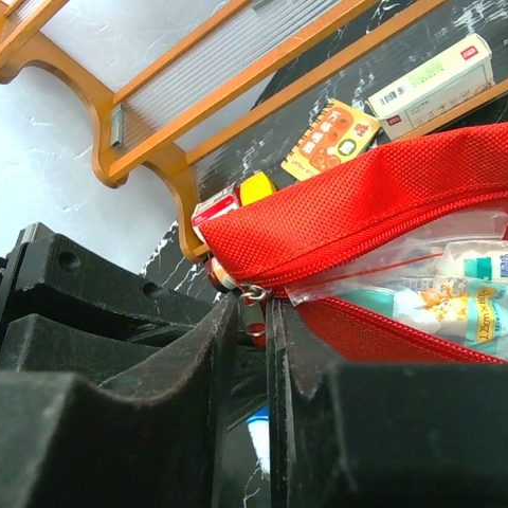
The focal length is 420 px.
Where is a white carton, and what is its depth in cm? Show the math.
Location: (459, 73)
Endpoints: (421, 64), (449, 109)
Size in pixels = √((449 - 421)² + (109 - 64)²) = 53 px
True size ≈ 5.2 cm
Depth = focal length · true size / size in pixels = 420 · 5.2 / 53 = 41.2 cm
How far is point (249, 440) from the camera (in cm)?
41.6
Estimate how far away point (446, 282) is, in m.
0.159
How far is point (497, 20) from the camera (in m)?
0.447
